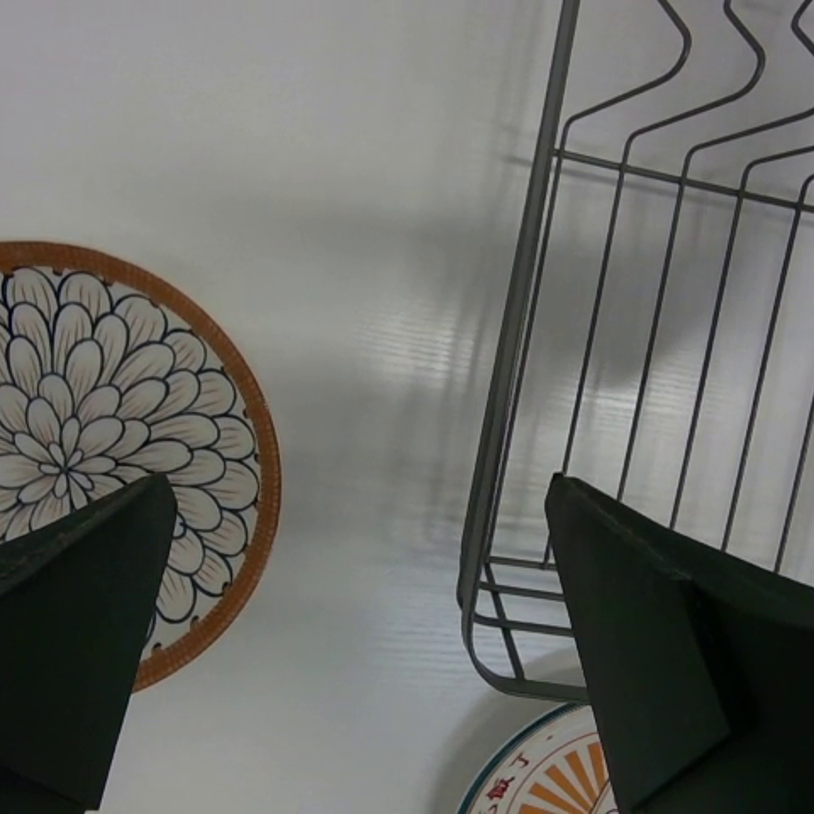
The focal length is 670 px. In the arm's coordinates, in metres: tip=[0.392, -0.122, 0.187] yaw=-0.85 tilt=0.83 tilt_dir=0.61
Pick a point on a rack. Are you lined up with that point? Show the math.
Rack: at (694, 373)
Where the gripper would land if lowered straight down: (327, 428)
Offset right in the picture: about 0.188 m
Offset up in the picture: about 0.025 m
Picture right, in the arm's axes = (cos(yaw), sin(yaw)) = (cos(-0.85), sin(-0.85)) = (0.660, -0.751)
Picture up, in the arm's axes = (-sin(yaw), cos(yaw)) = (0.751, 0.660)
Move = offset right * picture right + offset up * picture up = 0.188 * (0.660, -0.751) + 0.025 * (0.751, 0.660) = (0.143, -0.125) m
New position = tip + move = (0.392, -0.122) + (0.143, -0.125) = (0.535, -0.247) m
Distance to move = sqrt(0.143^2 + (-0.125)^2) = 0.190 m
Lined up (within 0.02 m)? 0.190 >= 0.02, so no
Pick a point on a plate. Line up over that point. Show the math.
Plate: at (19, 380)
Where the gripper would land if lowered straight down: (327, 428)
Offset right in the picture: about -0.140 m
Offset up in the picture: about 0.025 m
Picture right, in the arm's axes = (cos(yaw), sin(yaw)) = (cos(-0.85), sin(-0.85)) = (0.660, -0.751)
Picture up, in the arm's axes = (-sin(yaw), cos(yaw)) = (0.751, 0.660)
Move = offset right * picture right + offset up * picture up = -0.140 * (0.660, -0.751) + 0.025 * (0.751, 0.660) = (-0.074, 0.122) m
New position = tip + move = (0.392, -0.122) + (-0.074, 0.122) = (0.318, 0.000) m
Distance to move = sqrt((-0.074)^2 + 0.122^2) = 0.143 m
Lined up before moving (within 0.02 m)? 0.143 >= 0.02, so no
